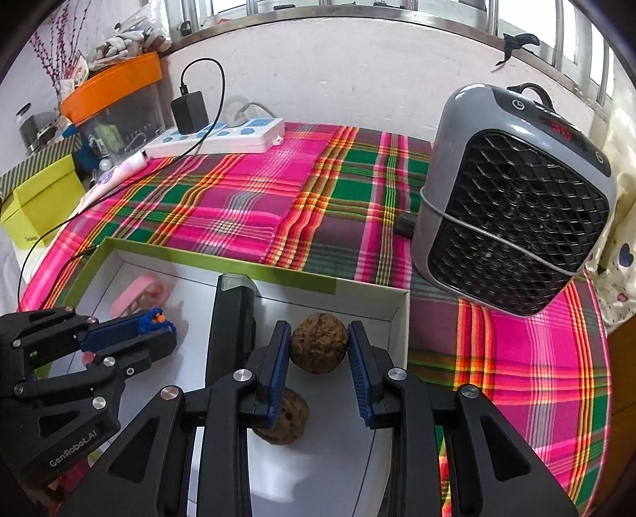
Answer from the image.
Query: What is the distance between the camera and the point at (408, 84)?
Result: About 11.6in from the camera.
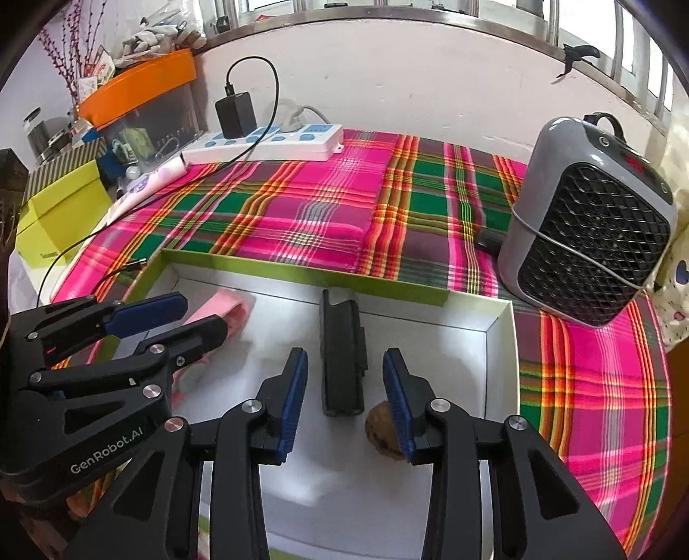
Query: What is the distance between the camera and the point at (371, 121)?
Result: About 15.4in from the camera.
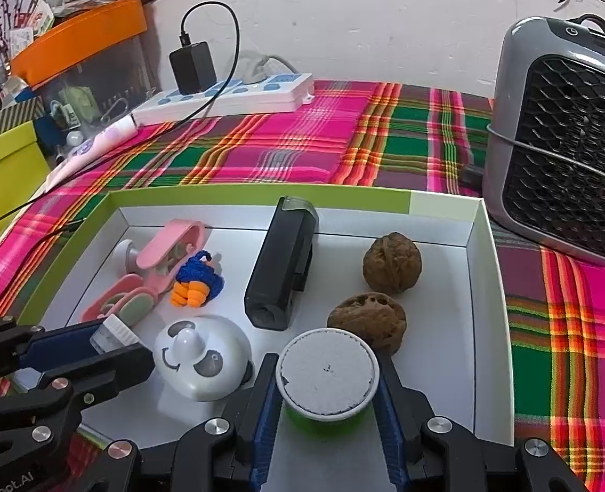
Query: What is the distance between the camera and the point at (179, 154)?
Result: About 12.0in from the camera.
